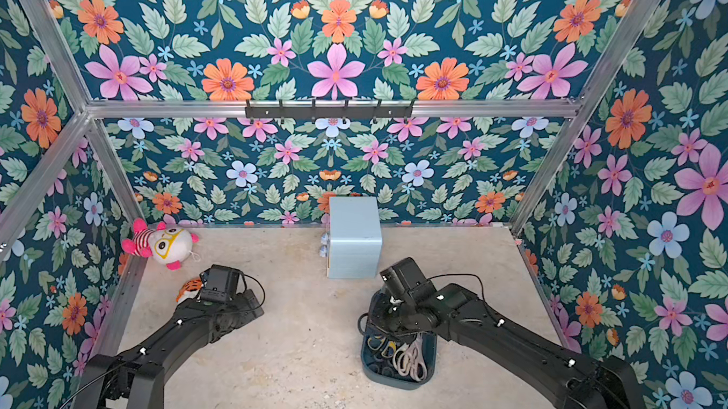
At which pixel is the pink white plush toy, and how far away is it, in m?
(170, 246), 1.089 m
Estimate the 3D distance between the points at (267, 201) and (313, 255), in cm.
22.1
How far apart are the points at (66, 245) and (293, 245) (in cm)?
58.6
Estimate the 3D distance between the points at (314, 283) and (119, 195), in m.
0.62
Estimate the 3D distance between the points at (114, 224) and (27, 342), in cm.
43.2
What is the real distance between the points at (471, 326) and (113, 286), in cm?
98.0
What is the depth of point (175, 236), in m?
1.10
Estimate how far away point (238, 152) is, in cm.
107.2
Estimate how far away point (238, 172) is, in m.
1.12
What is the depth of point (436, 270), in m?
1.13
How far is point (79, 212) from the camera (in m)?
0.98
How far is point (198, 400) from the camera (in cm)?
89.5
